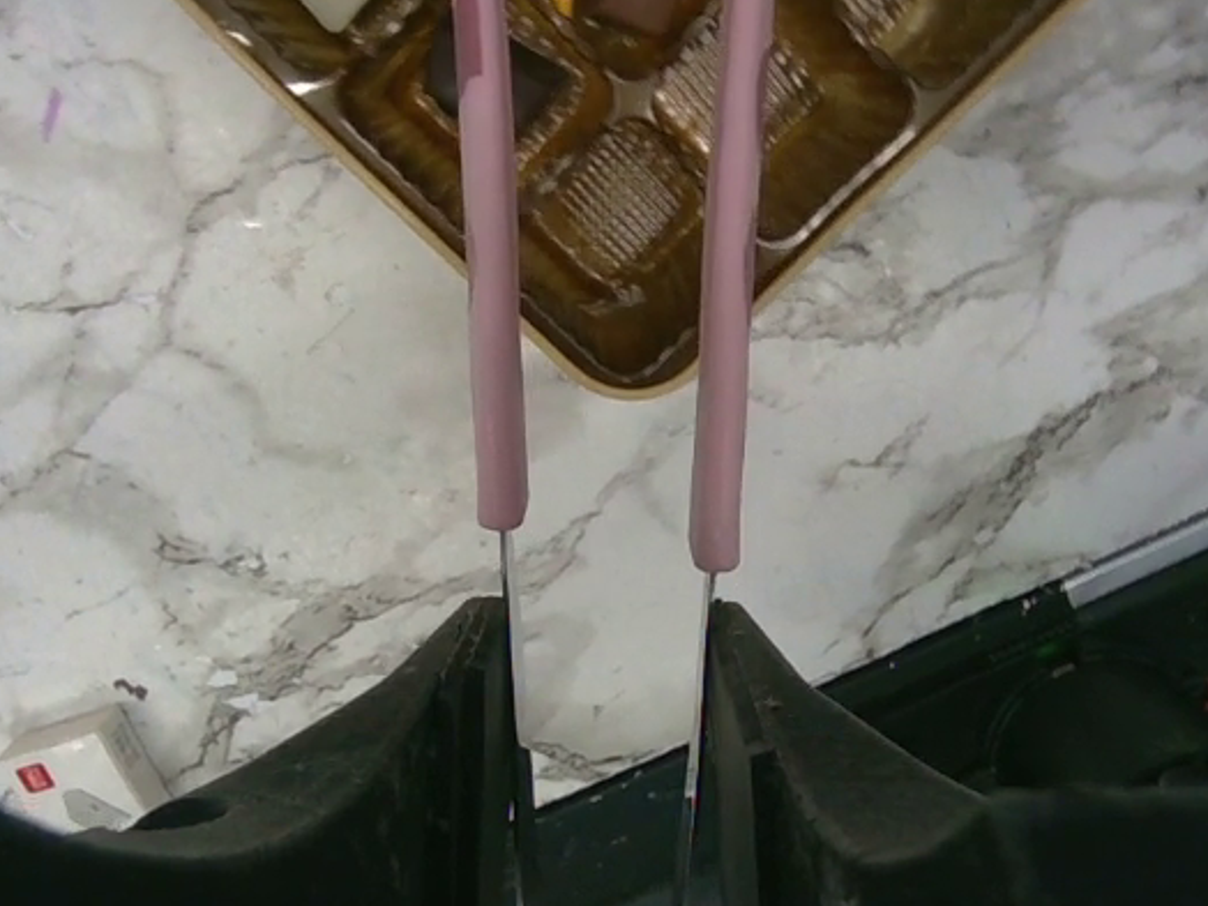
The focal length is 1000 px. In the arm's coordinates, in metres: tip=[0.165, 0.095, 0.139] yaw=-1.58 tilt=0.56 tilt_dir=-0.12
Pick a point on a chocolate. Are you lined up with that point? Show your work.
Chocolate: pixel (535, 74)
Going straight down, the gripper lands at: (597, 418)
Offset right in the picture ~ -0.012 m
Offset up in the picture ~ 0.085 m
Picture right, in the arm's axes = (cos(yaw), sin(yaw)) = (cos(-1.58), sin(-1.58)) = (-0.009, -1.000)
Picture up, in the arm's axes = (-sin(yaw), cos(yaw)) = (1.000, -0.009)
Move = offset right * picture right + offset up * picture up = -0.012 * (-0.009, -1.000) + 0.085 * (1.000, -0.009) = (0.085, 0.011) m
Goal = tip + move = (0.165, 0.095) + (0.085, 0.011) = (0.250, 0.106) m
Length of the move = sqrt(0.085**2 + 0.011**2) = 0.086 m
Lined up (within 0.02 m)? 0.086 >= 0.02, so no
